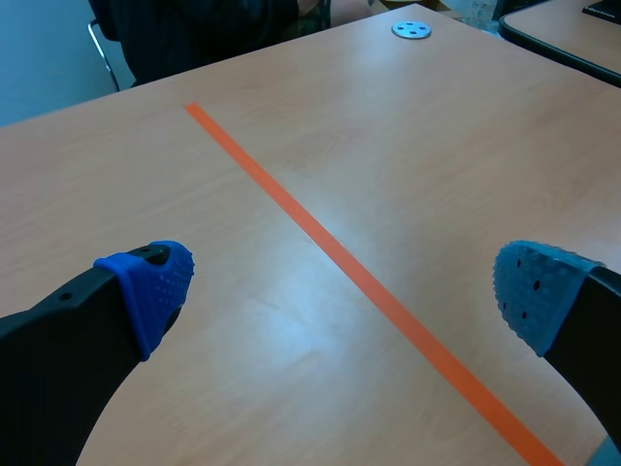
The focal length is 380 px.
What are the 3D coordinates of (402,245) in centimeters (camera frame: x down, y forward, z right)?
(0.5, 38.1, 8.8)

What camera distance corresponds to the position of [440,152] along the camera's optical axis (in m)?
0.470

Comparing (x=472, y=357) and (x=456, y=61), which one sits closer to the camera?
(x=472, y=357)

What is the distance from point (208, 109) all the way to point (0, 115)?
0.614 meters

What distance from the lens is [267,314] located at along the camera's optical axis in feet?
1.092

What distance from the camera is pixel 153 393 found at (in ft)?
0.952

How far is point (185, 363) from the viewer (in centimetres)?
30.5

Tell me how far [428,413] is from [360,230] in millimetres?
180

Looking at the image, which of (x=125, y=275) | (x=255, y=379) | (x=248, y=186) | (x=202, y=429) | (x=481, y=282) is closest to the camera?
(x=125, y=275)

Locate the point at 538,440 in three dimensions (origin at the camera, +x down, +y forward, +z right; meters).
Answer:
(0.146, 0.275, 0.163)

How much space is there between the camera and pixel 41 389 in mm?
66

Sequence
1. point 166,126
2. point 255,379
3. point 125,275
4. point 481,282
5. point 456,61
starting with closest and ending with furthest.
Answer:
1. point 125,275
2. point 255,379
3. point 481,282
4. point 166,126
5. point 456,61

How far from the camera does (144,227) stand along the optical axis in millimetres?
390

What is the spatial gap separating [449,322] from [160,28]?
2.342 feet

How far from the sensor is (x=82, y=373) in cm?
7.5

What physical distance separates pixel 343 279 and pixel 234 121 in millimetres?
276

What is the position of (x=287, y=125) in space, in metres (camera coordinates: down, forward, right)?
(-0.150, 0.499, -0.034)

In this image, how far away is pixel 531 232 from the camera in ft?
1.294

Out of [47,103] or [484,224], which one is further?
[47,103]

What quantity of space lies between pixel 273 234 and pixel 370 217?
0.338 ft

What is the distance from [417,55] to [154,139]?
433 mm

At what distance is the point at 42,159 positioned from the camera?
453 millimetres

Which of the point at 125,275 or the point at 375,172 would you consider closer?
the point at 125,275
